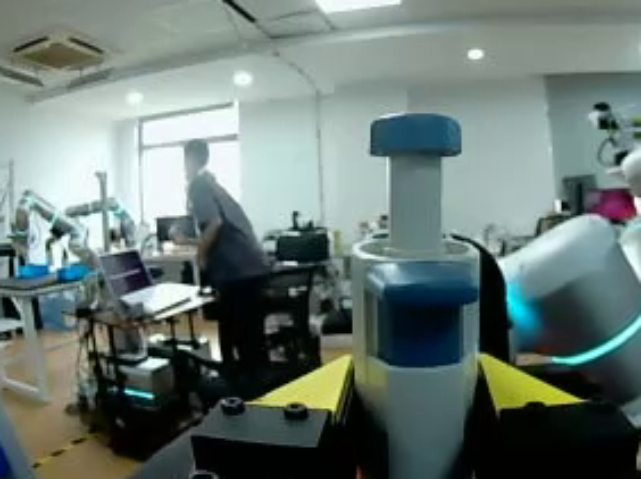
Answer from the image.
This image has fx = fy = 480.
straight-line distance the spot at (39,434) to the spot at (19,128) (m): 3.65
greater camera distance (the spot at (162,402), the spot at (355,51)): spot at (355,51)
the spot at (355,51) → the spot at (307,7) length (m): 0.90
